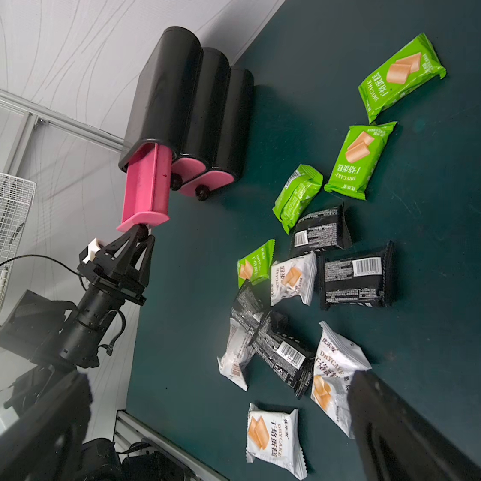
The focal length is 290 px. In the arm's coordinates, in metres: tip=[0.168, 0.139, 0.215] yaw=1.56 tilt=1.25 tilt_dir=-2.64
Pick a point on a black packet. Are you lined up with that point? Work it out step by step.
Black packet: pixel (320, 231)
Spot straight below the gripper: (473, 400)
Offset right in the picture ≈ -0.077 m
Offset up in the picture ≈ 0.151 m
Picture right, in the arm's axes = (cos(yaw), sin(yaw)) = (cos(1.56), sin(1.56)) = (0.011, 1.000)
Picture up, in the arm's axes = (-sin(yaw), cos(yaw)) = (-1.000, 0.011)
Move = offset right · picture right + offset up · picture up = -0.077 · (0.011, 1.000) + 0.151 · (-1.000, 0.011) = (-0.152, -0.075) m
Target = tip + move = (0.168, 0.139) + (-0.152, -0.075) = (0.016, 0.064) m
Length of the move = √((-0.152)² + (-0.075)²) = 0.169 m
Lined up (within 0.02 m)? 0.169 ≥ 0.02, so no
